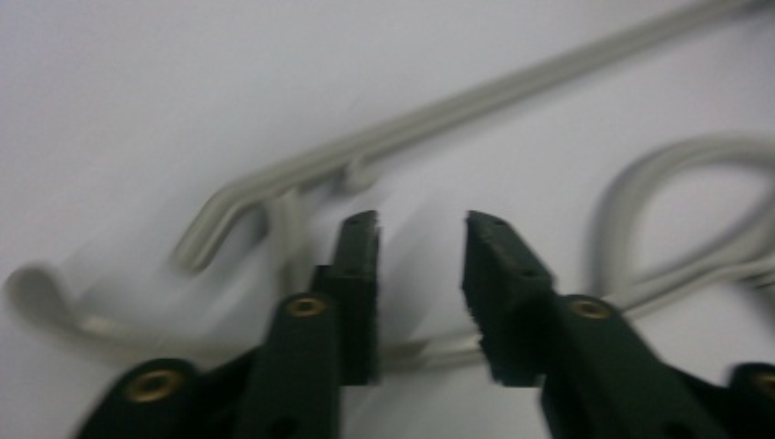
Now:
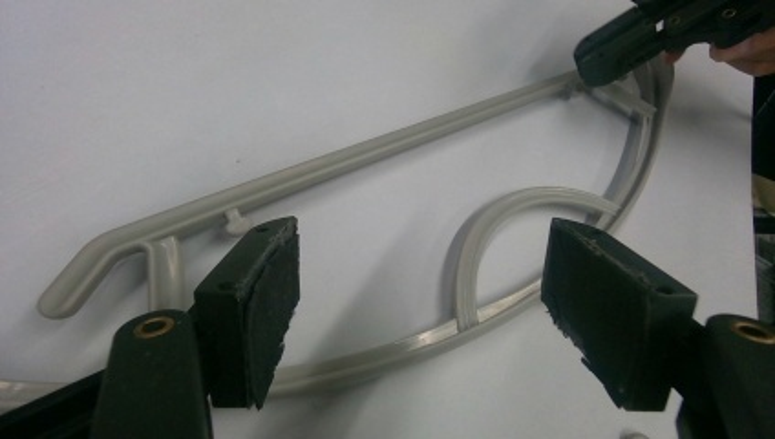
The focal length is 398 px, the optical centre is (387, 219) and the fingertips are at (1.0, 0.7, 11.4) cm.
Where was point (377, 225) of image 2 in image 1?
[510, 179]
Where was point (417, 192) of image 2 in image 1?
[555, 143]
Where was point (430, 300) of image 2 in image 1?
[574, 271]
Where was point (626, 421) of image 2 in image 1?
out of view
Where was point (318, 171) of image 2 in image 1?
[442, 116]
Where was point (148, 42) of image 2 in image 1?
out of view
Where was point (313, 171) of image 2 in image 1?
[435, 117]
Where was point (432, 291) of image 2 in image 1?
[576, 260]
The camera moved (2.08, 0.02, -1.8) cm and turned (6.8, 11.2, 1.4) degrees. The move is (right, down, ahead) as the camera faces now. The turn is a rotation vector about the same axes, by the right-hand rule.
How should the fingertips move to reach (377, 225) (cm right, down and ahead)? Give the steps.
In image 1: (510, 179)
Lens distortion: small
With the camera's turn undone = (510, 179) rotated by (-6.8, -11.2, -1.4) degrees = (428, 225)
Parallax in x = 428 - 377 = 51 px
Pixels from centre = 428 - 387 = 41 px
Depth = (focal length * move right - pixels from centre * move ahead) / parallax = (398 * 2.08 - 41 * (-1.8)) / 51 = (827.84 - (-73.8)) / 51 = 901.64 / 51 = 17.7 cm
Right of the camera = (x - centre x) * depth / focal length = (377 - 387) * 17.7 / 398 = -0.4 cm
Down from the camera = (y - centre y) * depth / focal length = (225 - 219) * 17.7 / 398 = 0.3 cm
From the fingertips = (right, down, depth) - fingertips = (-0.4, 0.3, 17.7) - (1.0, 0.7, 11.4) = (-1.4, -0.4, 6.3) cm
Between the fingers? no
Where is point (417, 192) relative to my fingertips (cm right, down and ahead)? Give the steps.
In image 1: (555, 143)
Lens distortion: small
With the camera's turn undone = (555, 143) rotated by (-6.8, -11.2, -1.4) degrees = (466, 191)
Parallax in x = 466 - 417 = 49 px
Pixels from centre = 466 - 387 = 79 px
Depth = (focal length * move right - pixels from centre * move ahead) / parallax = (398 * 2.08 - 79 * (-1.8)) / 49 = (827.84 - (-142.2)) / 49 = 970.04 / 49 = 19.8 cm
Right of the camera = (x - centre x) * depth / focal length = (417 - 387) * 19.8 / 398 = 1.5 cm
Down from the camera = (y - centre y) * depth / focal length = (192 - 219) * 19.8 / 398 = -1.3 cm
From the fingertips = (right, down, depth) - fingertips = (1.5, -1.3, 19.8) - (1.0, 0.7, 11.4) = (0.5, -2.0, 8.4) cm
Between the fingers? no
